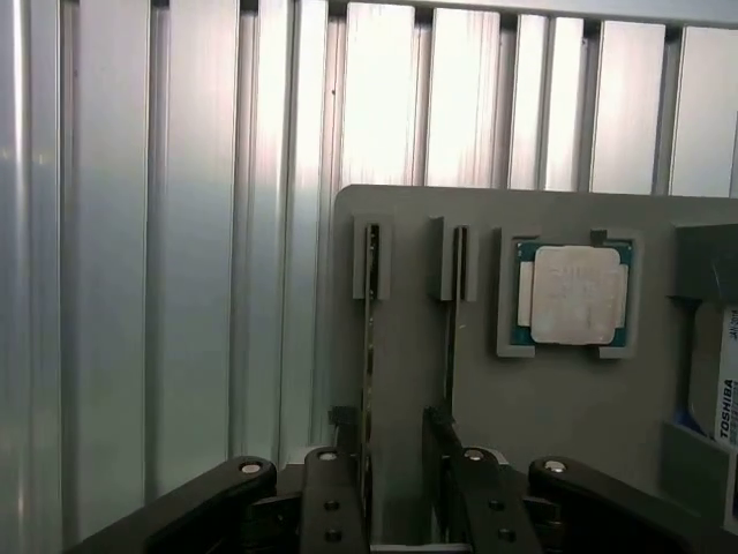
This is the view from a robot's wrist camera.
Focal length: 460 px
Q1. Which of these two is further from the camera: point (607, 128), point (650, 514)?
A1. Point (607, 128).

Q2. I'd like the distance from the camera to point (603, 189).
A2. ~21.5 cm.

Q3. From where this photo was taken, how far away is point (27, 403)?
A3. ~21.2 cm.

Q4. Could you estimate how far point (84, 209) is from the camera?
A4. ~20.8 cm.

Q5. please estimate depth for point (522, 117)
A5. ~21.2 cm.

Q6. How much is the distance from point (522, 117) to point (27, 403)?
A6. ~27.0 cm.

Q7. Tell me if point (522, 54) is nearer to the camera than 41 cm. (yes/no)
A7. Yes.

Q8. Based on this photo, what's the distance between point (603, 189) and point (607, 128)?
A8. ~2.9 cm.

